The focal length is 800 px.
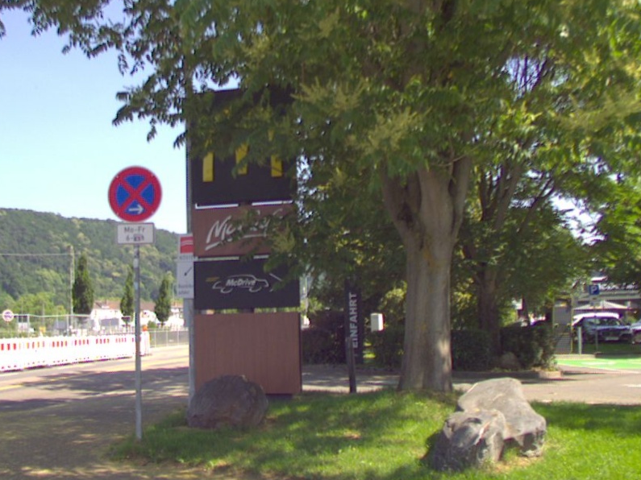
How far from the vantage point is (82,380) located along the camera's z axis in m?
21.7

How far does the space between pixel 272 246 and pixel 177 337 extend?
170 ft

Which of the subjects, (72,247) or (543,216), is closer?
(543,216)

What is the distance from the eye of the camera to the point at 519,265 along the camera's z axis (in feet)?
68.4

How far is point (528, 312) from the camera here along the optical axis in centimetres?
2159

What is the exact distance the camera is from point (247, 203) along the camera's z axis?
1110cm

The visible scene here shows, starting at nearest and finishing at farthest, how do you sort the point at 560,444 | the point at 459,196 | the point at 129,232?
1. the point at 560,444
2. the point at 129,232
3. the point at 459,196

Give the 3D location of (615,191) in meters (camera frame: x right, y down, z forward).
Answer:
(8.27, -1.29, 25.06)

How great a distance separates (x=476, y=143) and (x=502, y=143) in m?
0.27

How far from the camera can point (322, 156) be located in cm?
1072

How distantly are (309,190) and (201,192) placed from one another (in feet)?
5.68

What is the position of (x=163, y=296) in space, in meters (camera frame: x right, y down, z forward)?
(-12.55, 4.38, 63.26)

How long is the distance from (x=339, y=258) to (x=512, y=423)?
9.59ft

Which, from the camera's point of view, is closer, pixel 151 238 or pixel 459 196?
pixel 151 238

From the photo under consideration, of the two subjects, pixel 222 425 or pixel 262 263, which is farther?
pixel 262 263

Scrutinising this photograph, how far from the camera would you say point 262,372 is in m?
10.8

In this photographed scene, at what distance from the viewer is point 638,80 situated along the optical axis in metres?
5.92

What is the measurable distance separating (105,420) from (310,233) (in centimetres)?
370

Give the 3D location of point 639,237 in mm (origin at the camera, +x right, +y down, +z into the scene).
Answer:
(8422, 27, 23570)

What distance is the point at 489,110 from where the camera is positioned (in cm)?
791

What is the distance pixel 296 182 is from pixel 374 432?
4.24 meters

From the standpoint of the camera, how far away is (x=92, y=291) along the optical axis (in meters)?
49.9

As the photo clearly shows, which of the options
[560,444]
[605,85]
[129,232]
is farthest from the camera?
[129,232]
